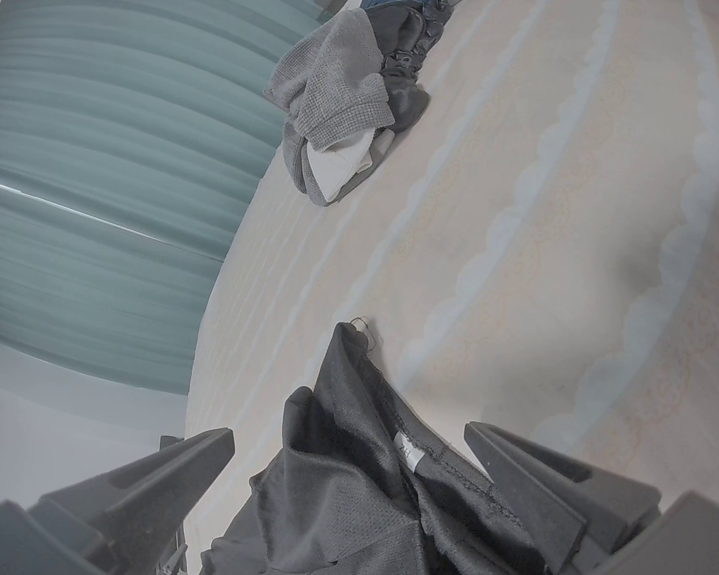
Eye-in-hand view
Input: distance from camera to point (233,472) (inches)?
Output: approximately 11.4 in
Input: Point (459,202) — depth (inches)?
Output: approximately 5.7 in
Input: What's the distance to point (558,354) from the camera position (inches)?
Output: approximately 3.2 in
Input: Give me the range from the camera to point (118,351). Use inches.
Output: approximately 56.1 in
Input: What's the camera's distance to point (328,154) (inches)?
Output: approximately 9.3 in
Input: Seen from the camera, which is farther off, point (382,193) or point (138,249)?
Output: point (138,249)
